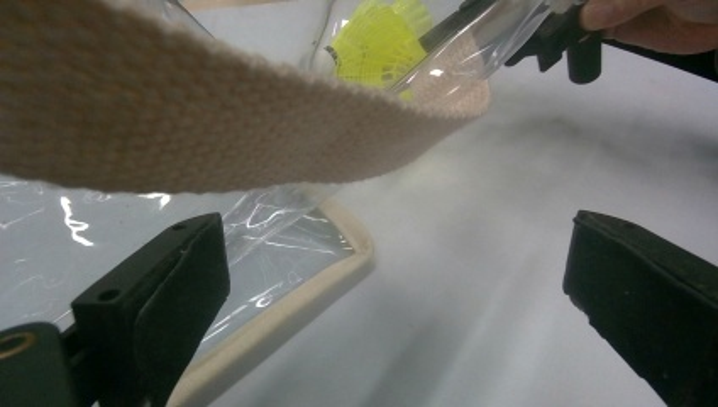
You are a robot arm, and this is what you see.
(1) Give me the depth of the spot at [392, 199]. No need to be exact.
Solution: ~22 centimeters
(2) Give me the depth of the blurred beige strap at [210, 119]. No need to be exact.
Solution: ~4 centimeters
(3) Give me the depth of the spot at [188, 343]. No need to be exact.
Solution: ~7 centimeters
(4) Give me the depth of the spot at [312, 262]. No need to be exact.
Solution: ~17 centimeters
